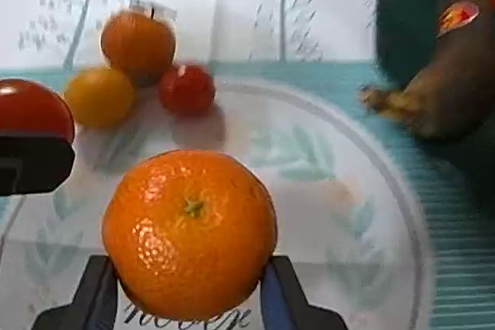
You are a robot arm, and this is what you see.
**Shove the small tomato at pixel (x=187, y=88) away from the yellow-orange citrus: does it go right or left in this picture?**
Right

**Held up as a printed transparency and seen from its reverse side, which side of the yellow-orange citrus would the small tomato at pixel (x=187, y=88) be on, right or left?**
Left

**If a caption for this image read 'the dark banana is on the right, the stemmed tangerine at pixel (x=137, y=43) is on the left', would the caption contain an error?**
No

**If a tracker's offset is estimated x minus true x (rightward positive), and it put the estimate on the stemmed tangerine at pixel (x=137, y=43) when the truth was the dark banana, is the offset positive or negative?**
Negative

